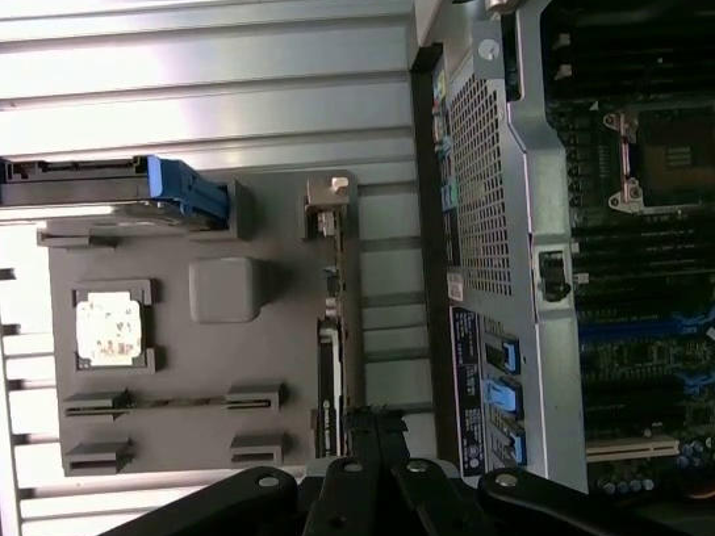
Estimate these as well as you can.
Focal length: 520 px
The depth of the spot at [302, 292] is 14.5 in.
Seen from the camera, the grey holder tray near [188, 460] lies at a depth of 14.3 in.
Along the depth axis, the RAM stick near [170, 402] lies beyond the gpu near [330, 381] by 2.4 in.
The grey holder tray near [188, 460] and the hard drive near [84, 184] sit about 9.0 in from each other.
Of the spot at [36, 220] and the CPU near [109, 329], the camera is farther from the CPU near [109, 329].
The offset in depth of the spot at [59, 401] relative to the open computer case near [505, 151] is 5.4 in.
